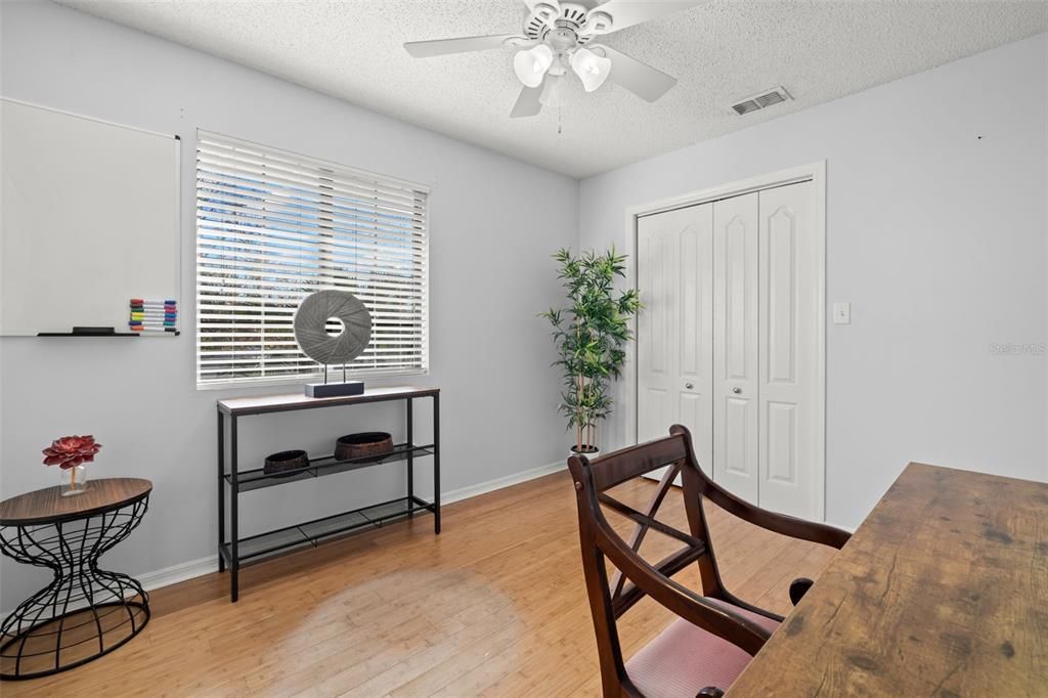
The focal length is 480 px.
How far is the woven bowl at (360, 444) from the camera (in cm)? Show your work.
Edge pixels: (334, 449), (393, 443)
Actual size ~ 32.8 cm
Apparent size = sqrt((393 - 334)**2 + (449 - 443)**2) = 59 px
Distance = focal length * actual size / apparent size = 480 * 32.8 / 59 = 266.8 cm
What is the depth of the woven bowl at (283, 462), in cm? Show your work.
Edge pixels: (263, 467), (308, 458)
Actual size ~ 23.5 cm
Apparent size = sqrt((308 - 263)**2 + (467 - 458)**2) = 46 px
Distance = focal length * actual size / apparent size = 480 * 23.5 / 46 = 245.2 cm
